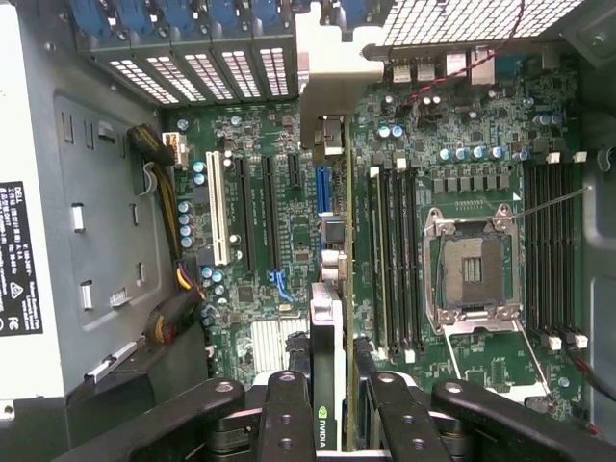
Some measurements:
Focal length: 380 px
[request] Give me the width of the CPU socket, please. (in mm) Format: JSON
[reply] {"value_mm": 76}
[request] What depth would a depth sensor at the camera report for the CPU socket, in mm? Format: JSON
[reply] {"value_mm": 301}
